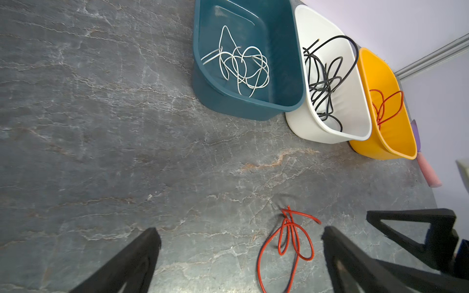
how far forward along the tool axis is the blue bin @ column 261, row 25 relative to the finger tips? 33.2 cm
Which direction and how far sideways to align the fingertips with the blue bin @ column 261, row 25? Right by 5.2 cm
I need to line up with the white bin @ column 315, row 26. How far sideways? Right by 16.8 cm
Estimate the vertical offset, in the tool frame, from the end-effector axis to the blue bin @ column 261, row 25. Up by 13.9 cm
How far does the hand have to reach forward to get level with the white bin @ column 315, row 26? 35.0 cm
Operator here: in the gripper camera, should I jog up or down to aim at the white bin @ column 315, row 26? Up
